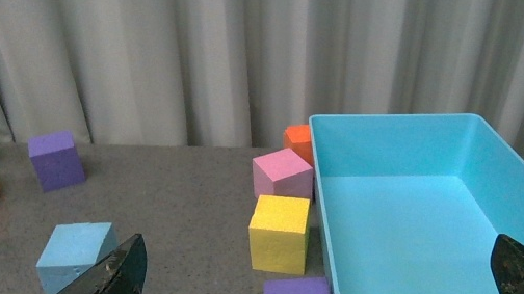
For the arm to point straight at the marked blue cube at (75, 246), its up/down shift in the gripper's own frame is 22.2 centimetres down.
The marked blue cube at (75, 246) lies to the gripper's left.
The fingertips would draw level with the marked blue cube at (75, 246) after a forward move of 23.7 centimetres.
